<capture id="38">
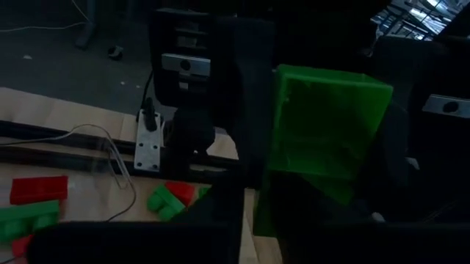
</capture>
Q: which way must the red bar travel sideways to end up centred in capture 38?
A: Right.
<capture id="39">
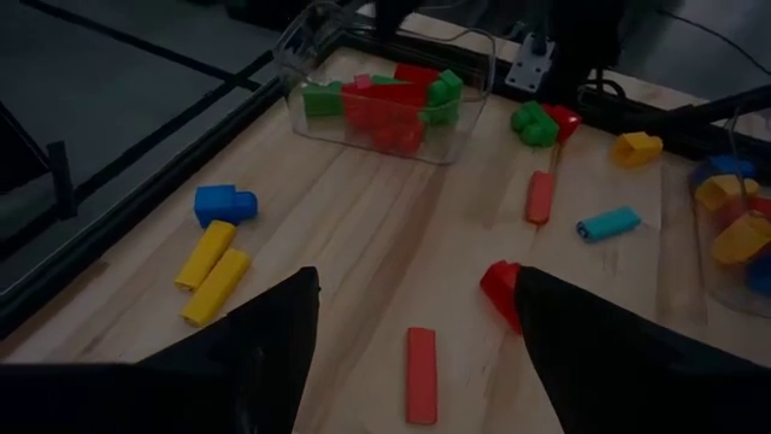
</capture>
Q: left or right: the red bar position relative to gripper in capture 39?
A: Right.
